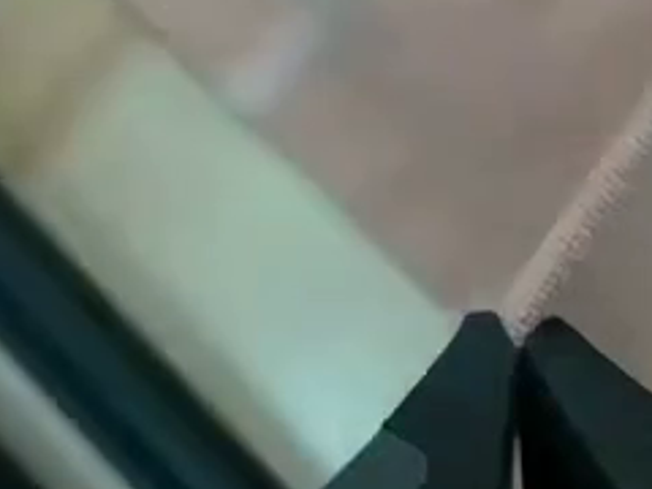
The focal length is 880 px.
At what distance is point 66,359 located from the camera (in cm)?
22.7

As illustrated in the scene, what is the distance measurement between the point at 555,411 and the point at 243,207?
147 mm

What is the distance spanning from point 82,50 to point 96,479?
0.108 metres

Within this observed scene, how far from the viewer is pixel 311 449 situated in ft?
0.735

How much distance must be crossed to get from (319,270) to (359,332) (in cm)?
1.8

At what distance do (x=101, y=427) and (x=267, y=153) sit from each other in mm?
79

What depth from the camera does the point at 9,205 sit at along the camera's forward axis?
233mm

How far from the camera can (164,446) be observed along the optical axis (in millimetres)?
221

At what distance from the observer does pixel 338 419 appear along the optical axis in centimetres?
22.0

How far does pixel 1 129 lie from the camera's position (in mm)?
237

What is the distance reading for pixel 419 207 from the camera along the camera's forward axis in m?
0.204

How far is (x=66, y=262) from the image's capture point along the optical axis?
233 millimetres

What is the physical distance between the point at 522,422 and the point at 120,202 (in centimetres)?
16.0

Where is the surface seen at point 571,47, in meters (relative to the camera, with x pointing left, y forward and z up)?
(-0.054, 0.185, 0.043)

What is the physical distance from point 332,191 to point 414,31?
4.2cm

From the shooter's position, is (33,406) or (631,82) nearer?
(631,82)

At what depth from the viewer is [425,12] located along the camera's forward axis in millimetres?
194

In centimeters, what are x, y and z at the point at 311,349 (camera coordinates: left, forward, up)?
(0.3, 21.9, -2.5)

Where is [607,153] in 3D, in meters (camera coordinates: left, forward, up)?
(-0.062, 0.187, 0.020)
